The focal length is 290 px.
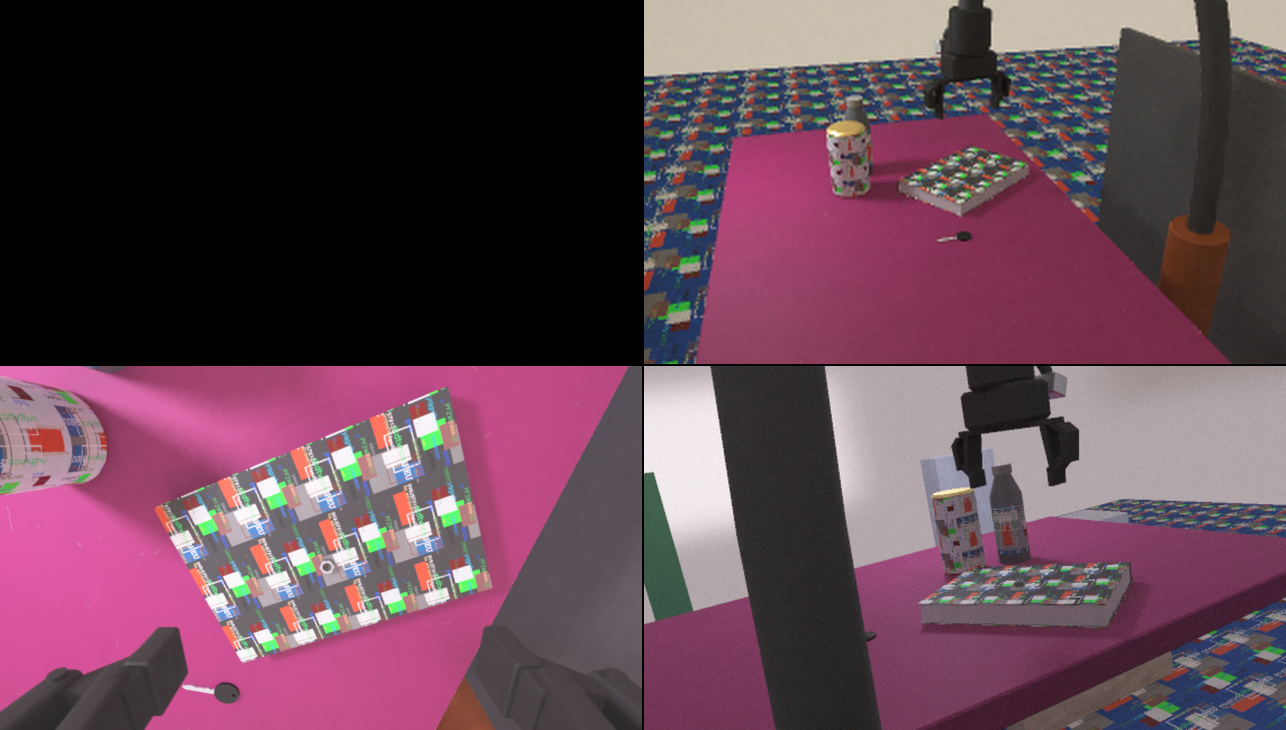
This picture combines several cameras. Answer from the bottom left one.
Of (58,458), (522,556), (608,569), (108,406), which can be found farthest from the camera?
(608,569)

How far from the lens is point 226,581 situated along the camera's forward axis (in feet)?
0.735

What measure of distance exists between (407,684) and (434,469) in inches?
8.06

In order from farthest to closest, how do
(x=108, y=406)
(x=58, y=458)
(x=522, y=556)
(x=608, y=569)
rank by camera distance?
(x=608, y=569) > (x=522, y=556) > (x=108, y=406) > (x=58, y=458)

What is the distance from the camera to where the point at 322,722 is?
301 millimetres

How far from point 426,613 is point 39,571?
0.341 meters

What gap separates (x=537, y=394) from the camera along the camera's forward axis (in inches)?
7.66

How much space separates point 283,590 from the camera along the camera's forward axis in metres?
0.225

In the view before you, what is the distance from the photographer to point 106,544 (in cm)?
24.4

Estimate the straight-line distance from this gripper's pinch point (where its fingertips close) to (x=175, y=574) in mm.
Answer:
194

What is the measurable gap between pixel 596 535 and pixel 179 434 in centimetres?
71.2

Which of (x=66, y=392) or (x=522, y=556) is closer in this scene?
(x=66, y=392)

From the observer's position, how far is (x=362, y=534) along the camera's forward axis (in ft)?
0.679

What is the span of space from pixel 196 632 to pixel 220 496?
0.140 meters

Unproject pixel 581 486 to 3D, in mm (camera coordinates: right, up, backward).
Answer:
(544, 127, -606)

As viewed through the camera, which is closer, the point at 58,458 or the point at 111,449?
the point at 58,458

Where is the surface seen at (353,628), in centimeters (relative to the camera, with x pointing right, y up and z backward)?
(2.6, -6.4, -23.3)

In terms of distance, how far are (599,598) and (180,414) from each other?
0.694m

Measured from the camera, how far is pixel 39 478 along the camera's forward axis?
0.173 meters

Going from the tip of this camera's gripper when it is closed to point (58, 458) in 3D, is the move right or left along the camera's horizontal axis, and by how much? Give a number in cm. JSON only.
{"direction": "left", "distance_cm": 16.3}

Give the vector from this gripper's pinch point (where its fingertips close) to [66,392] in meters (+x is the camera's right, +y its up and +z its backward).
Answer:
(-0.175, 0.142, -0.090)

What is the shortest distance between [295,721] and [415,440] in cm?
28.8

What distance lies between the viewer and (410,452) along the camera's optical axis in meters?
0.187

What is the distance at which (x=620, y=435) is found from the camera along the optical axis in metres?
0.552

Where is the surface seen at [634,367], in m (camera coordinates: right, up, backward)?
(0.601, 0.345, -0.558)

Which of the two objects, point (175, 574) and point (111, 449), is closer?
point (111, 449)
